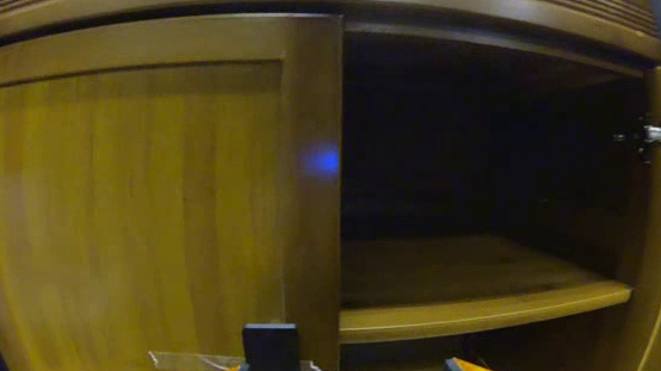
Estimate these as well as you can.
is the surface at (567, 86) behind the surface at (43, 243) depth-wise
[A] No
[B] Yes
B

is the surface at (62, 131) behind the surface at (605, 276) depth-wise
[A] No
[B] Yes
A

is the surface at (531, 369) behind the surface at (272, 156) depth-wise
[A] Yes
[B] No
A

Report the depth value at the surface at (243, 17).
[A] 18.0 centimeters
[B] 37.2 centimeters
A

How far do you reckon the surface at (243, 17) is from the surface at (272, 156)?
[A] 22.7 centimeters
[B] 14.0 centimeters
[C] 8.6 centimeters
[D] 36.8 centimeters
C

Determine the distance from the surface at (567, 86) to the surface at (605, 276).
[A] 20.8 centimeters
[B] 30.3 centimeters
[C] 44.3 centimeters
A

